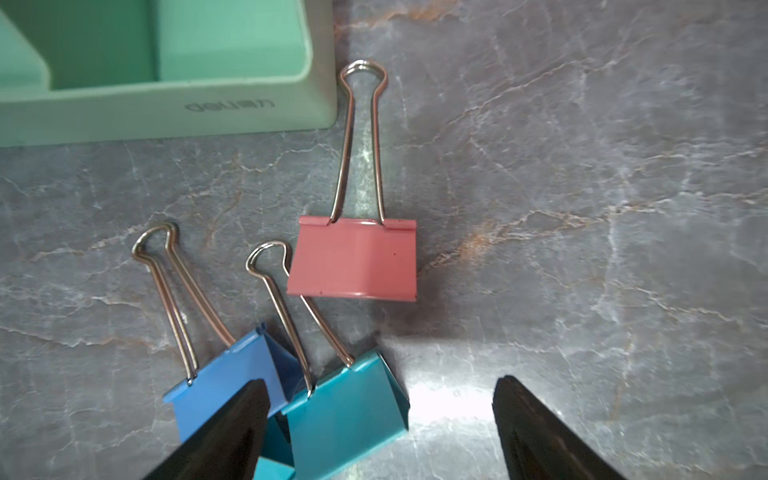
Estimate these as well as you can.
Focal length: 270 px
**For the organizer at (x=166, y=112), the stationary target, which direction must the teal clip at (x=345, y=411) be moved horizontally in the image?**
left

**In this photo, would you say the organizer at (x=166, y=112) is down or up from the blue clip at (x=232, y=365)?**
up

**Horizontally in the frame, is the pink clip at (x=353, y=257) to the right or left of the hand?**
left

